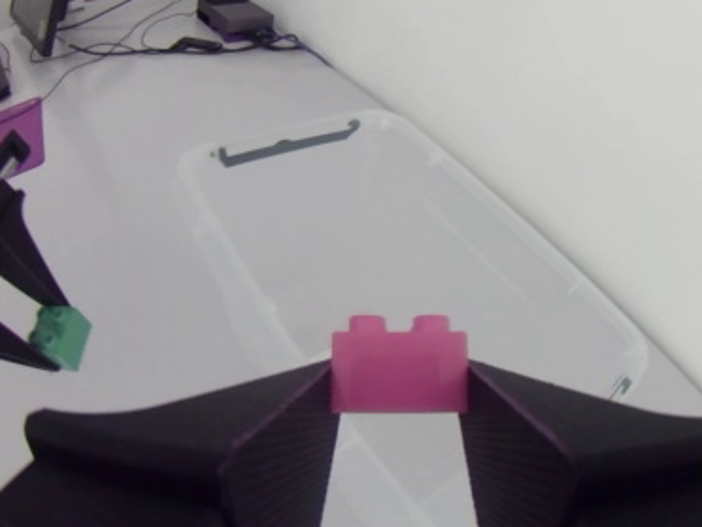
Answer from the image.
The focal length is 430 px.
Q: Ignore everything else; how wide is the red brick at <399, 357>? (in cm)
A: Maybe 2.0 centimeters.
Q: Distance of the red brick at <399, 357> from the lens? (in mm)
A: 99 millimeters or so.
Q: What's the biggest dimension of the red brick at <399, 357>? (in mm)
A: Best guess, 32 millimeters.
